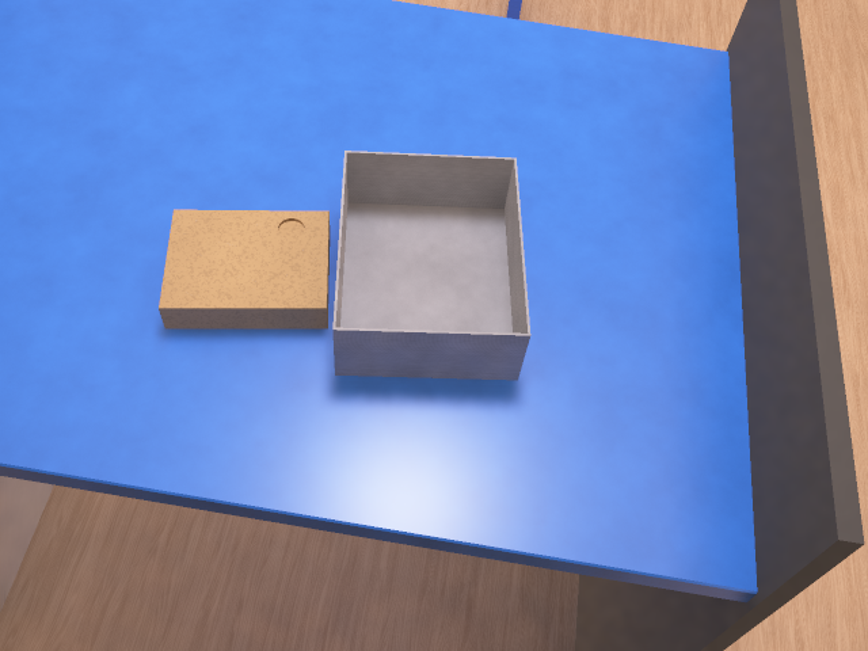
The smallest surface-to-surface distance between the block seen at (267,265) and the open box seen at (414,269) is 1.1 cm.
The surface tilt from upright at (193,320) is 0°.
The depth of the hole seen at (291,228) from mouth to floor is 0.4 cm.
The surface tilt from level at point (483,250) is 0°.
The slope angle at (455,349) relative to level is 90°.
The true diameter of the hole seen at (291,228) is 2.9 cm.
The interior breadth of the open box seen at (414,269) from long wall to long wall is 18.4 cm.
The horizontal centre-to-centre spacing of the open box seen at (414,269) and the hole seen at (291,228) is 15.6 cm.
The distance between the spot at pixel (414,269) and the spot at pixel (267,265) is 16.3 cm.
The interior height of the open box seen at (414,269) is 8.3 cm.
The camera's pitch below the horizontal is 56°.
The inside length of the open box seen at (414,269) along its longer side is 23.0 cm.
